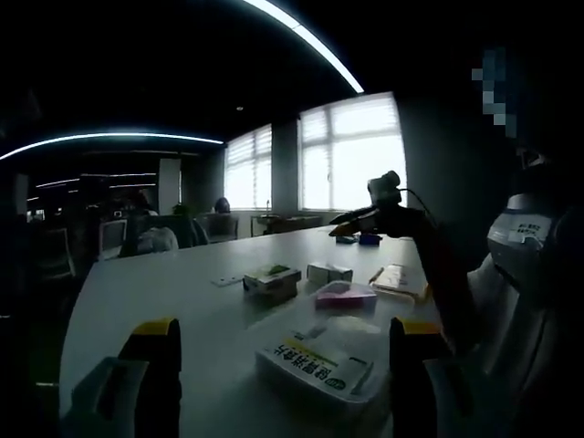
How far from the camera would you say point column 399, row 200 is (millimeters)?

366 mm.

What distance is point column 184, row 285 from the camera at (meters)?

0.502 m.

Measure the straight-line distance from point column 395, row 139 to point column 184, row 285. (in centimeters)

280.6 cm.

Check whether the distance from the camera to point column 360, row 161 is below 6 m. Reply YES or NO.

YES.

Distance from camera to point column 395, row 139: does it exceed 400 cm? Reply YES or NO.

NO.

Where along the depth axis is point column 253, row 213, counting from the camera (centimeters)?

423.2 cm.

